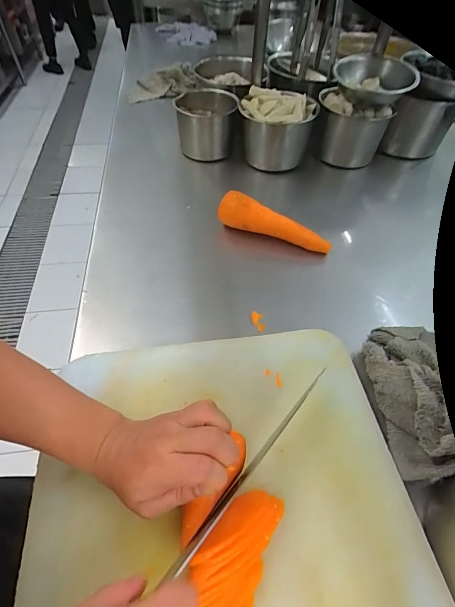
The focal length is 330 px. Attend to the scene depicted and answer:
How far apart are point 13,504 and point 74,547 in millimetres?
252

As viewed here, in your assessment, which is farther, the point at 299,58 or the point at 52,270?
the point at 52,270

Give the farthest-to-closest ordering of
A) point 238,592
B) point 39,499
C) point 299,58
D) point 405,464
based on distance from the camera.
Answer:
point 299,58
point 405,464
point 39,499
point 238,592

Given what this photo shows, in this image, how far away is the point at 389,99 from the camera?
2.045 feet

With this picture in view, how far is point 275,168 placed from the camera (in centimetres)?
72.3

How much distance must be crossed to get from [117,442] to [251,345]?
18.4 centimetres

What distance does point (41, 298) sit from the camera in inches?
57.61

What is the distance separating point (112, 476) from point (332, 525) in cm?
20.4

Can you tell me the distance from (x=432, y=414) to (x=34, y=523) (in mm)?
389

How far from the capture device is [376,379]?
384 millimetres

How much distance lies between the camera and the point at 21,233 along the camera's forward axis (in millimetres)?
1768

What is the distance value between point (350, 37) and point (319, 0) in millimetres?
347

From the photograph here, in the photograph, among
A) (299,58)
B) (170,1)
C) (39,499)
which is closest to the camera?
(39,499)

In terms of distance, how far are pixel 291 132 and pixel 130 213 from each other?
0.339 metres

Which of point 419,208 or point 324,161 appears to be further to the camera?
point 324,161

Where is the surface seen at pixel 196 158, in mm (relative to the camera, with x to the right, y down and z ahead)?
(-66, -313, 719)

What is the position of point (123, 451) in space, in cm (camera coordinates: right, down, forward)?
(-8.7, 12.4, 27.7)

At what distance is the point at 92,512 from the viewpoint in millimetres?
302

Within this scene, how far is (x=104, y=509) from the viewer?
0.305 metres

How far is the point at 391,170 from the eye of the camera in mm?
739

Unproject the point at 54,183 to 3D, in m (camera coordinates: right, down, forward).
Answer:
(-1.052, -0.725, 2.014)

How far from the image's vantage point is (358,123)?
2.186ft
